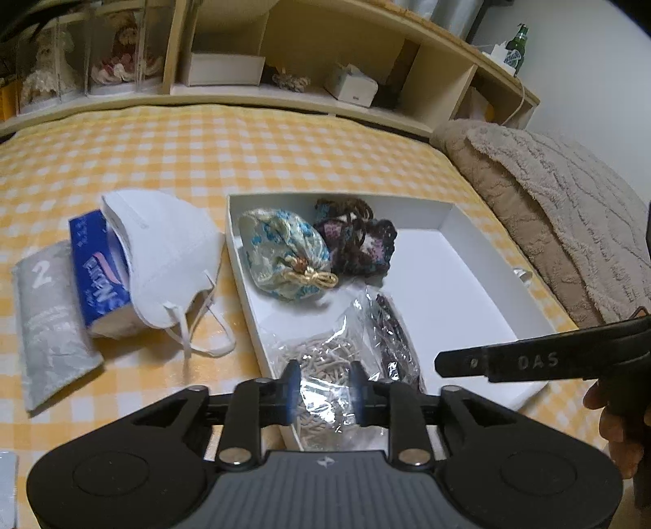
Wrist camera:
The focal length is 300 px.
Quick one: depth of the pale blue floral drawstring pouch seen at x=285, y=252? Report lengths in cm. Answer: about 24.5 centimeters
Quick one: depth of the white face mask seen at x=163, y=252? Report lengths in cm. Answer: about 20.2 centimeters
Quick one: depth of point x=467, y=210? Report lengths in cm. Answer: about 51.9 centimeters
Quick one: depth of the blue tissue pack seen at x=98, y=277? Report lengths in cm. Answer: about 16.6 centimeters
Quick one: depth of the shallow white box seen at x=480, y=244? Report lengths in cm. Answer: about 37.2 centimeters
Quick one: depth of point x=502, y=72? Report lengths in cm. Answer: about 56.4 centimeters
